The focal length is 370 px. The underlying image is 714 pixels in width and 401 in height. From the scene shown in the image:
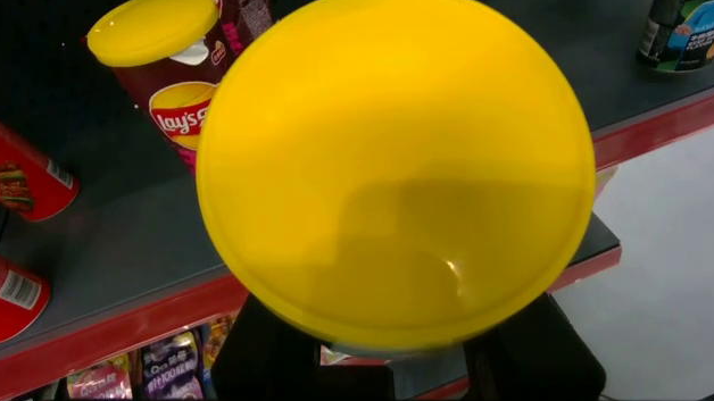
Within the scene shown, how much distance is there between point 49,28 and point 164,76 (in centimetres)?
35.7

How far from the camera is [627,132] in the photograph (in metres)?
0.388

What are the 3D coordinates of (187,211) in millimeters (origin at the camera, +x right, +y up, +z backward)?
(-184, -13, -398)

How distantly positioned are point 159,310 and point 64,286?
0.108 metres

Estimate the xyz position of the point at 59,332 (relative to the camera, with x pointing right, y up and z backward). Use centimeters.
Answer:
(-27.3, -12.1, -33.5)

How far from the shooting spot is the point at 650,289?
1.202 meters

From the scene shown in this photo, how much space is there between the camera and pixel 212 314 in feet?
1.172

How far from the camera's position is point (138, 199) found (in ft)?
1.380

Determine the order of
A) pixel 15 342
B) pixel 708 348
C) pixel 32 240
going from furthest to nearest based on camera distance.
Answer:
pixel 708 348, pixel 32 240, pixel 15 342

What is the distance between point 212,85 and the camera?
0.694ft

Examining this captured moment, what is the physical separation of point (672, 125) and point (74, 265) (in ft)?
2.107

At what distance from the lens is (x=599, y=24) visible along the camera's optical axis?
49.5cm

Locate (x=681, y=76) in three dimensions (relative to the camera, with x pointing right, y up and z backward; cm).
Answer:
(35.6, 13.6, -41.6)

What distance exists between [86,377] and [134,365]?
0.078 m

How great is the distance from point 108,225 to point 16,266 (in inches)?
3.28

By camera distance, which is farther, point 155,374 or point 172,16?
point 155,374

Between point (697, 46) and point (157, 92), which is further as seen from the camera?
point (697, 46)

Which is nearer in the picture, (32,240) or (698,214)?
(32,240)

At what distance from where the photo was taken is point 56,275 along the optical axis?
372 mm

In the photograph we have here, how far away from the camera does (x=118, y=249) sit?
14.99 inches

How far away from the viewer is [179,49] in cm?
18.8

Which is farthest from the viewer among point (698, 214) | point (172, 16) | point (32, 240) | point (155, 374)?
point (698, 214)

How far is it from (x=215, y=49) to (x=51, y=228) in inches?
13.98
